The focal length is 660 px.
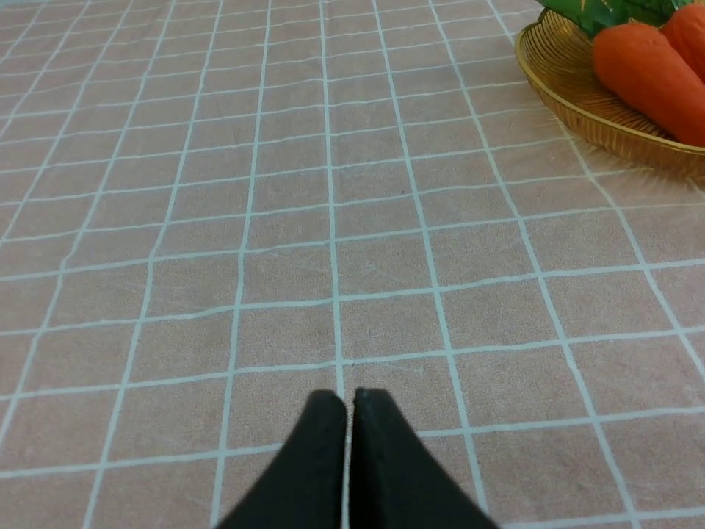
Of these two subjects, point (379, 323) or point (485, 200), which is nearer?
point (379, 323)

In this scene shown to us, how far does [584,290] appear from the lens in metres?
0.32

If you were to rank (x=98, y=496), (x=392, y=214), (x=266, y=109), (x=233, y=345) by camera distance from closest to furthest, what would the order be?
(x=98, y=496) → (x=233, y=345) → (x=392, y=214) → (x=266, y=109)

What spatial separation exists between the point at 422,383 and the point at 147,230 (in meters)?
0.19

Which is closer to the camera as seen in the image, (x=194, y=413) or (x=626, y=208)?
(x=194, y=413)

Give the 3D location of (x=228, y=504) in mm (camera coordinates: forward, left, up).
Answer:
(248, 47, -90)

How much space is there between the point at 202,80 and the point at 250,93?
0.05m

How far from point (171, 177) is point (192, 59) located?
175 mm

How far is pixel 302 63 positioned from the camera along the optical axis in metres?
0.53

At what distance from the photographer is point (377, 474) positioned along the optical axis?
0.09m

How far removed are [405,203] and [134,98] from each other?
0.827 feet

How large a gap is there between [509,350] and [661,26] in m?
0.28

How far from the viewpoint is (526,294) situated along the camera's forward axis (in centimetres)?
31.6

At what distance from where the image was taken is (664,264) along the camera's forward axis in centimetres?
32.4

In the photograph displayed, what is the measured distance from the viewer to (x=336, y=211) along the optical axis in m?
0.38

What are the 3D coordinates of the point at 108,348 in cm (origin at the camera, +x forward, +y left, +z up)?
(31.3, 11.6, -4.0)

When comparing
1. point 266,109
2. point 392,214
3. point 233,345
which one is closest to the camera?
point 233,345

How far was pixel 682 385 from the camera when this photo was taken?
27.2cm

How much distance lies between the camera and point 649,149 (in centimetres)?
35.8

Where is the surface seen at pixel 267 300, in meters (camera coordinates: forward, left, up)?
(0.329, 0.042, -0.018)

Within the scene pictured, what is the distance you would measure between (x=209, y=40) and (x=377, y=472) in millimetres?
552

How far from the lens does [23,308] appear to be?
0.34 meters

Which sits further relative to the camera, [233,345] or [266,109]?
[266,109]
